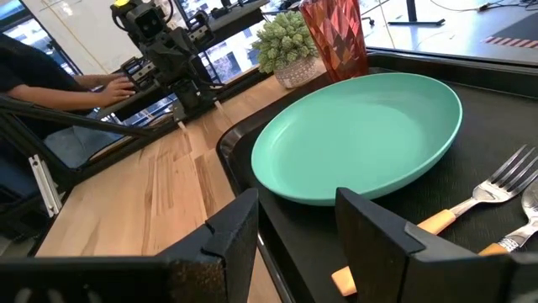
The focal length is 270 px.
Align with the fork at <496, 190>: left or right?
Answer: Right for the fork at <496, 190>.
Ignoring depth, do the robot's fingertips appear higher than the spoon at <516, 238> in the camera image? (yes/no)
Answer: Yes.
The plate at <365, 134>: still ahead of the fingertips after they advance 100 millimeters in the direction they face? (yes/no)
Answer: yes
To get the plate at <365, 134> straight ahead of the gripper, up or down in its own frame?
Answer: It's down in the gripper's frame.
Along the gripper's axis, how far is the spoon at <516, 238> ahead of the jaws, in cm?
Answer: 6.3 centimeters or so.
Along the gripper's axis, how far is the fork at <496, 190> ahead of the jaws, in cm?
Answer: 10.8 centimeters ahead.
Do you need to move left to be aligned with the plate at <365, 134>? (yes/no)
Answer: no
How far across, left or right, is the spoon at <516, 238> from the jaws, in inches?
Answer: I'd say 6.3 inches right.
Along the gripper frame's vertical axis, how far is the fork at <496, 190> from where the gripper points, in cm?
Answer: Move the gripper 5.6 centimeters down.
